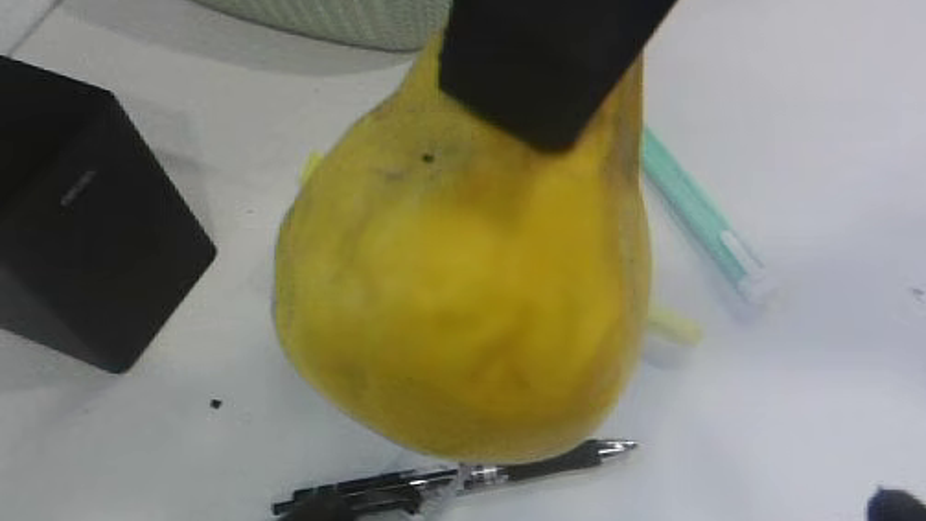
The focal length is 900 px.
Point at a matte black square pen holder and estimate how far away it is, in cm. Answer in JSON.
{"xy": [83, 210], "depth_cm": 34.4}
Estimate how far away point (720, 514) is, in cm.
35.6
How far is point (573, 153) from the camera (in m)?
0.152
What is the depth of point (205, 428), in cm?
38.3
